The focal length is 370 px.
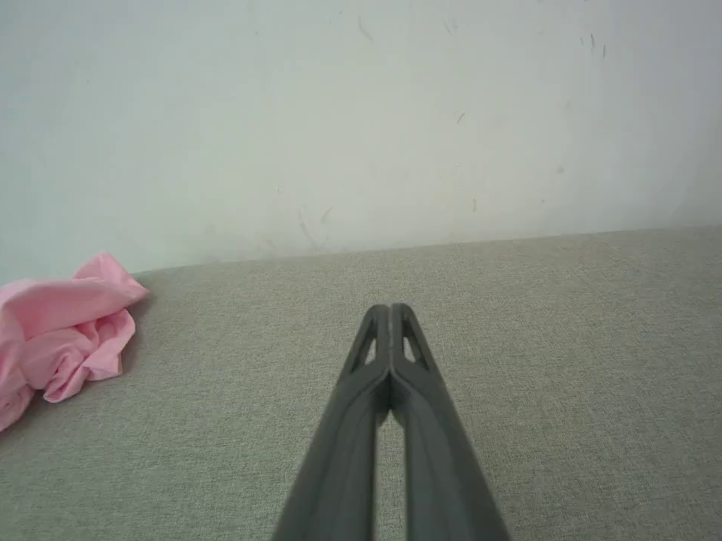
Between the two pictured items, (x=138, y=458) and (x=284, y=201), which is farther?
(x=284, y=201)

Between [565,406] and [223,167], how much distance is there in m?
0.496

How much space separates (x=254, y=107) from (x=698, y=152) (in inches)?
25.57

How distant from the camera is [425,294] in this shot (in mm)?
349

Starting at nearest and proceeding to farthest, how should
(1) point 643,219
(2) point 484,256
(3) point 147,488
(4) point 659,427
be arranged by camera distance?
(4) point 659,427 < (3) point 147,488 < (2) point 484,256 < (1) point 643,219

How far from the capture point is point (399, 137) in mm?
492

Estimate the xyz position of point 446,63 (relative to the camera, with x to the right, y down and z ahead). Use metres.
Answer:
(0.103, -0.254, 0.432)

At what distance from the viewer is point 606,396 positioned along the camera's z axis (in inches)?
8.93

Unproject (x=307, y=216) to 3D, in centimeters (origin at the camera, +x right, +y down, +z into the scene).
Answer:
(-8.2, -8.3, 57.7)

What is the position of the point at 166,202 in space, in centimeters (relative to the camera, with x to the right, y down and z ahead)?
(-28.1, -9.9, 56.1)

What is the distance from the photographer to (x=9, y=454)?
28.4cm

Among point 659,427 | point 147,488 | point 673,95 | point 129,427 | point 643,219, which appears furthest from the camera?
point 643,219

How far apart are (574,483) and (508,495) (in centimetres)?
3.8

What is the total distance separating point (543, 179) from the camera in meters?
0.530

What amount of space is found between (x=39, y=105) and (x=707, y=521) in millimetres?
728

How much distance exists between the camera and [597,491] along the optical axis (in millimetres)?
187

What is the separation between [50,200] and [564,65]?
72.7 cm

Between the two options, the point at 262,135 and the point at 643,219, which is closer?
the point at 262,135

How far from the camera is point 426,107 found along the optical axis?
46.6cm

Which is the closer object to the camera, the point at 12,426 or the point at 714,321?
the point at 714,321

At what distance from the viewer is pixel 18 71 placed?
444 millimetres

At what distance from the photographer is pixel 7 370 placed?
273 millimetres

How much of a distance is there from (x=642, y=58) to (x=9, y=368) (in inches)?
28.04
